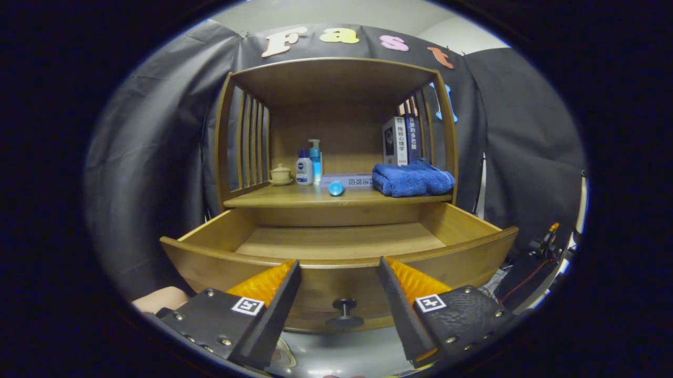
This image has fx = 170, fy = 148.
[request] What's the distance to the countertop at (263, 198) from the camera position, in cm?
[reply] 36.6 cm or so.
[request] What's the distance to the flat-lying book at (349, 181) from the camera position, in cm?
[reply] 51.4 cm or so.
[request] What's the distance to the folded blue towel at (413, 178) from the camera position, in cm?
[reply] 32.7 cm or so.
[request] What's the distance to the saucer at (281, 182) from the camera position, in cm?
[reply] 57.8 cm or so.
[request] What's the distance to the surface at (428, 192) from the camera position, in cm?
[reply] 33.5 cm or so.
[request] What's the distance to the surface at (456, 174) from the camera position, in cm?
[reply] 33.0 cm or so.
